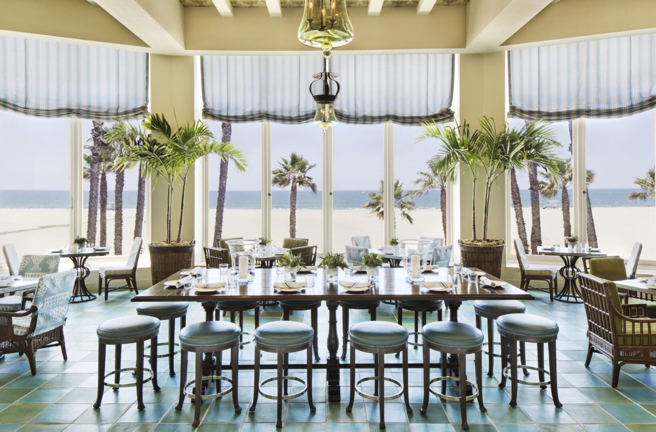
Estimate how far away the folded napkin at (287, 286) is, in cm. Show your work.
Endpoints: (273, 286), (305, 286)
Actual size ~ 22.2 cm
Apparent size = 305 - 273 = 32 px
Focal length ~ 430 px
Depth = focal length * actual size / apparent size = 430 * 22.2 / 32 = 298.3 cm
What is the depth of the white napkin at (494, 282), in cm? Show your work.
Endpoints: (479, 279), (505, 286)
Actual size ~ 18.8 cm
Apparent size = sqrt((505 - 479)**2 + (286 - 279)**2) = 27 px
Depth = focal length * actual size / apparent size = 430 * 18.8 / 27 = 299.4 cm
